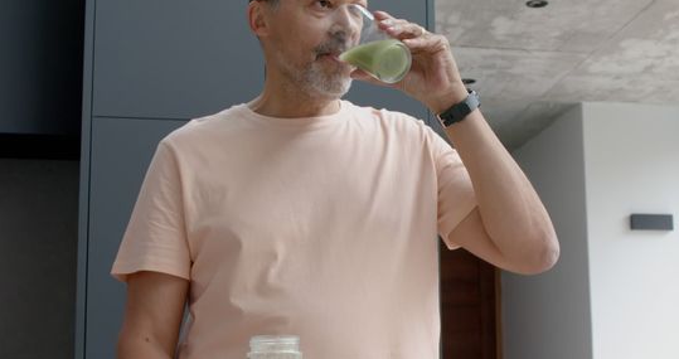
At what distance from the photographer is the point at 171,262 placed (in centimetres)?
179

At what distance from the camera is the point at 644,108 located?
6126 millimetres

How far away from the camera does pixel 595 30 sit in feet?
16.1

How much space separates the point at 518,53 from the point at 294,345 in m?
4.07

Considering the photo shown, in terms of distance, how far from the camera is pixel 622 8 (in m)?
4.61

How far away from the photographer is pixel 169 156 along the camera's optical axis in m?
1.87

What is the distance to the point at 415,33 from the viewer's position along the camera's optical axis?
1.64 metres

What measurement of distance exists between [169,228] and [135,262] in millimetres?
71

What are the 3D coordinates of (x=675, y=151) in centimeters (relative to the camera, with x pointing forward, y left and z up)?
(607, -174, 15)

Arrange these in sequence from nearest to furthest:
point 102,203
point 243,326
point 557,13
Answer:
point 243,326, point 102,203, point 557,13

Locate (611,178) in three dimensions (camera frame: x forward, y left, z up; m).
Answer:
(6.02, -1.39, 0.01)

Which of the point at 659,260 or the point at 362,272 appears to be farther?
the point at 659,260

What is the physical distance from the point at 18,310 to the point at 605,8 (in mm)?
2469

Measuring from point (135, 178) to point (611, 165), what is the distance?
3474 millimetres

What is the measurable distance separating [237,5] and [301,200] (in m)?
1.58

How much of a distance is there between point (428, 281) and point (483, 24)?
3.13 metres

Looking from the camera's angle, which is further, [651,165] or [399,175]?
[651,165]

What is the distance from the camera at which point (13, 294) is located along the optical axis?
11.8 ft

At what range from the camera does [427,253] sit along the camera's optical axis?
6.13 ft

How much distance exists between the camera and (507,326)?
734 cm

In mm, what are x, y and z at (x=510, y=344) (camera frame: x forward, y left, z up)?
(7265, -1053, -1016)

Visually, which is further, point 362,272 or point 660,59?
point 660,59

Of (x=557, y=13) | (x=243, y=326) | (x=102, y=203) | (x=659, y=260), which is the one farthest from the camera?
(x=659, y=260)
